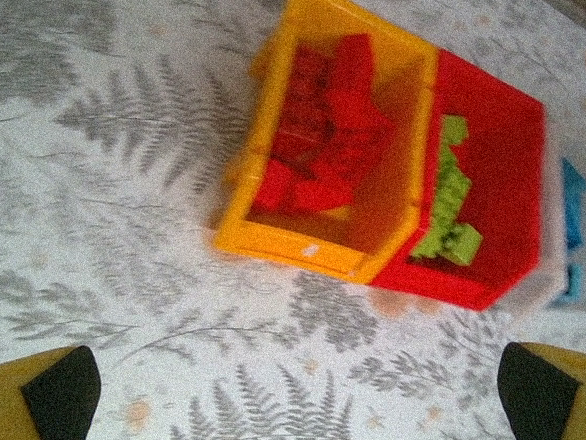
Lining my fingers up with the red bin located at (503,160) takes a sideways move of 7.3 inches right.
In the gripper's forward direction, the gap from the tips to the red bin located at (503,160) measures 10.9 inches.
